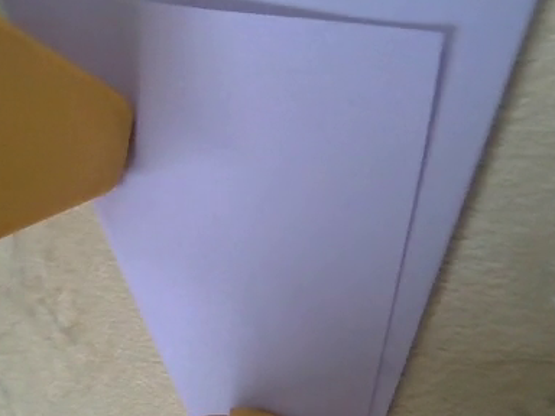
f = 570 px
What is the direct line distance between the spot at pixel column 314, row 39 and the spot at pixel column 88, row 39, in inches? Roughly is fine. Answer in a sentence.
Going straight from the spot at pixel column 314, row 39 to the spot at pixel column 88, row 39 covers 2 inches.
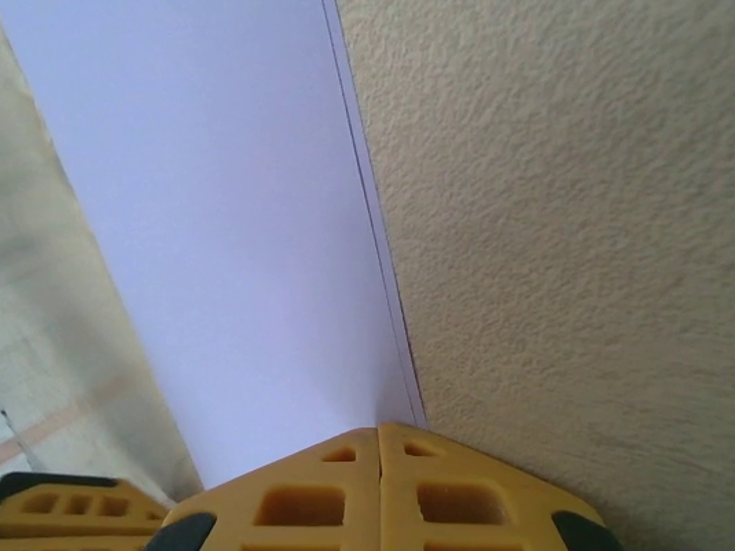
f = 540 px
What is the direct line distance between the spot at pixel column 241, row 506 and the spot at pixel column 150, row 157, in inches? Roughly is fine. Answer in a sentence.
Going straight from the spot at pixel column 241, row 506 to the spot at pixel column 150, row 157 covers 3 inches.
